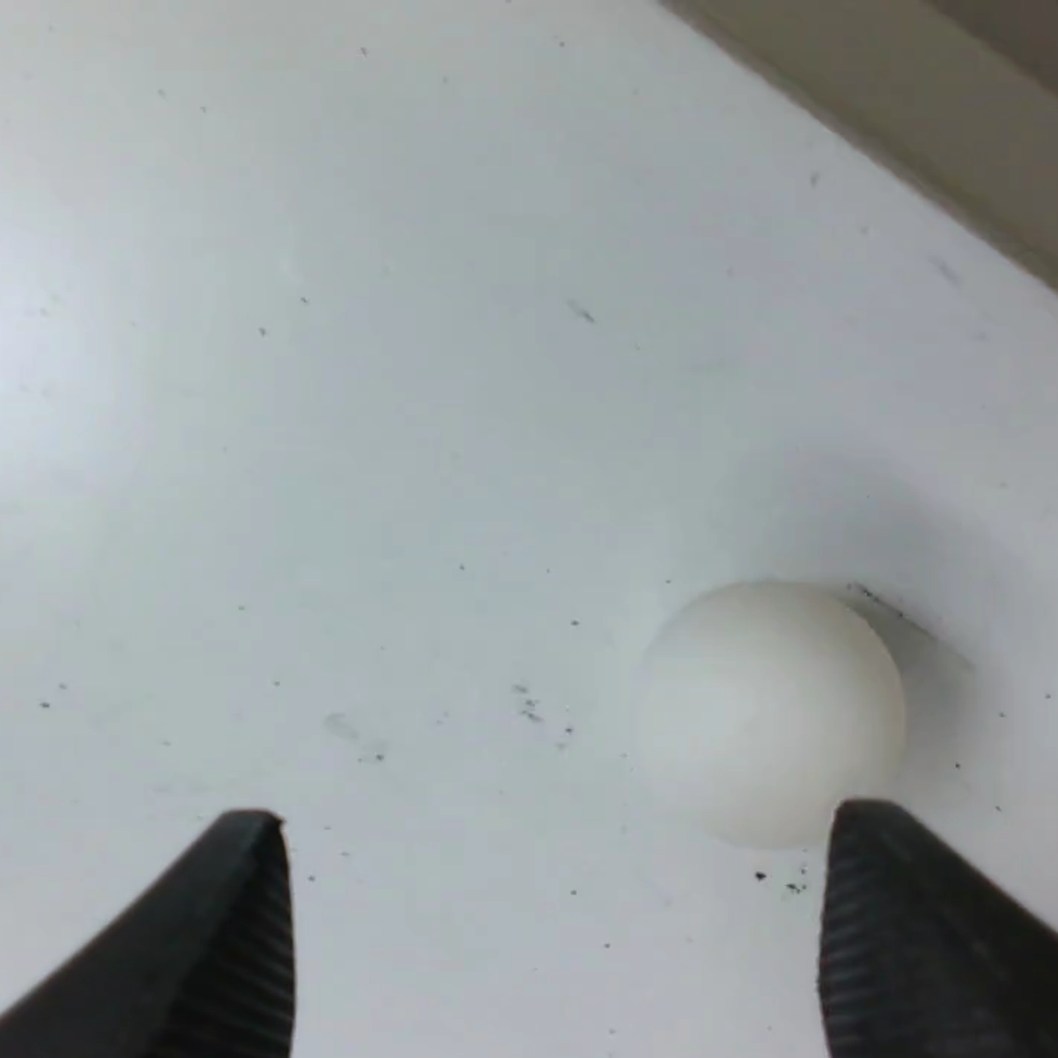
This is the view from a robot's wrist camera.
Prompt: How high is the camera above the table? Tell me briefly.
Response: The camera is at 8.7 inches.

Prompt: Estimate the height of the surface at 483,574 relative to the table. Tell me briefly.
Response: Its height is 0.0 inches.

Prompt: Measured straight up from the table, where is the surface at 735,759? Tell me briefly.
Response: Its height is 1.1 inches.

